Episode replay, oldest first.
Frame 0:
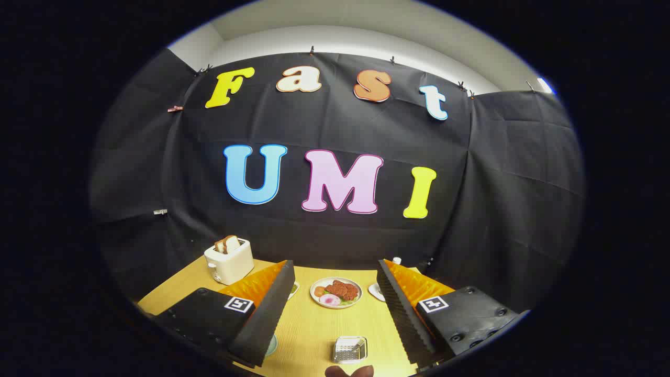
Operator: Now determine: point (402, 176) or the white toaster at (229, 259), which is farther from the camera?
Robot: point (402, 176)
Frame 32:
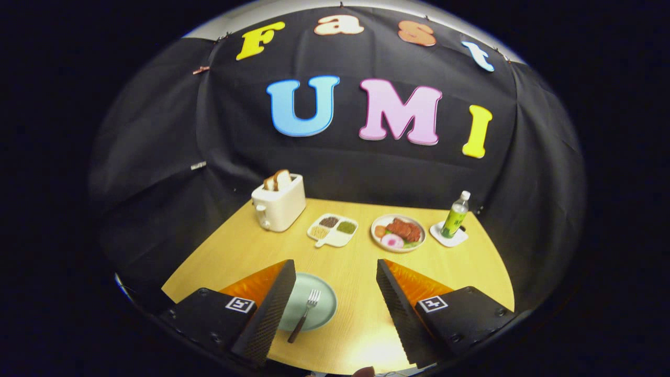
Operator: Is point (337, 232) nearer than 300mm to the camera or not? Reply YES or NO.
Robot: NO
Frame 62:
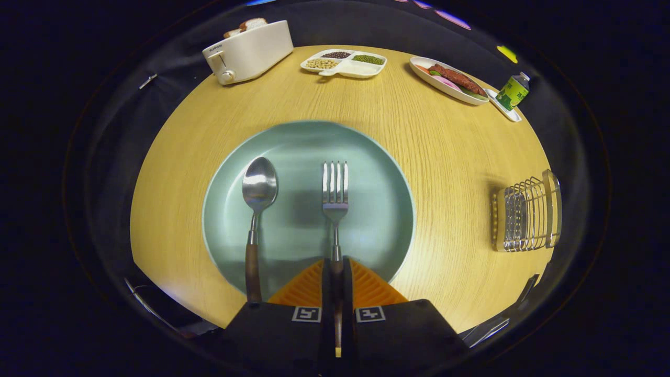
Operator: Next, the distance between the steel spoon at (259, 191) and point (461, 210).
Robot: 230mm
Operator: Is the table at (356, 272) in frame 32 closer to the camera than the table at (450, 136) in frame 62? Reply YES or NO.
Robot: NO
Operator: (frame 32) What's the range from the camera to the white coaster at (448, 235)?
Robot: 511mm
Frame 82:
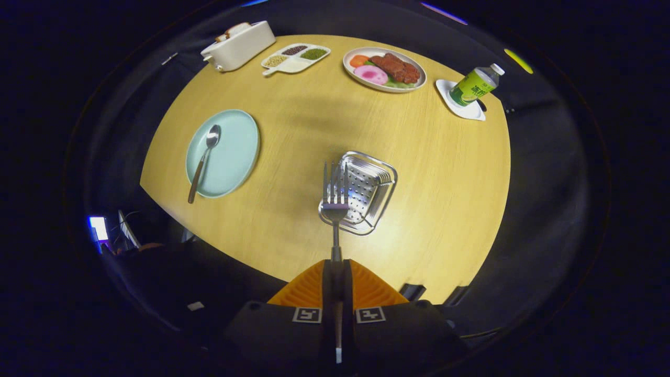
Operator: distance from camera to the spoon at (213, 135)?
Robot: 288mm
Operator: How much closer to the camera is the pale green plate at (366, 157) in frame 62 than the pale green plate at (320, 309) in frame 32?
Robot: 152mm
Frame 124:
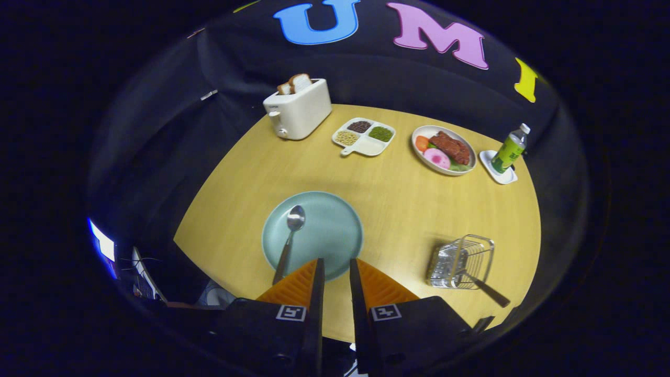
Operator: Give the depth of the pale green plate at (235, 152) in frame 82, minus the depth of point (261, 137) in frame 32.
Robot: -425mm
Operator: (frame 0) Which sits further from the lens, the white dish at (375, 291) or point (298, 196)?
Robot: point (298, 196)
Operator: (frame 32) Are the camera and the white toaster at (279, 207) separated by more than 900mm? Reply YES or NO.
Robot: NO
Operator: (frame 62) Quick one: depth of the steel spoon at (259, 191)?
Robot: 163mm
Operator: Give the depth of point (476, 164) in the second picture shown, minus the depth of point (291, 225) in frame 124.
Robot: 296mm
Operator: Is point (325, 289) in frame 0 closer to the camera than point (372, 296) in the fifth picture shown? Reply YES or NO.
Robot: NO
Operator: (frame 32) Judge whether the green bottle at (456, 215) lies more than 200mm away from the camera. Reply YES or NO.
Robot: YES
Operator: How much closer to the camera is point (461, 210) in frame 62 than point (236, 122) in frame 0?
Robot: 493mm
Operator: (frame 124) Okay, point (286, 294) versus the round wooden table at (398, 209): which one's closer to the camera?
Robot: point (286, 294)
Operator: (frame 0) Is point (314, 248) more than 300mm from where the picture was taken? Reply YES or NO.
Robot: YES
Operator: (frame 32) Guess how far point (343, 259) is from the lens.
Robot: 499mm
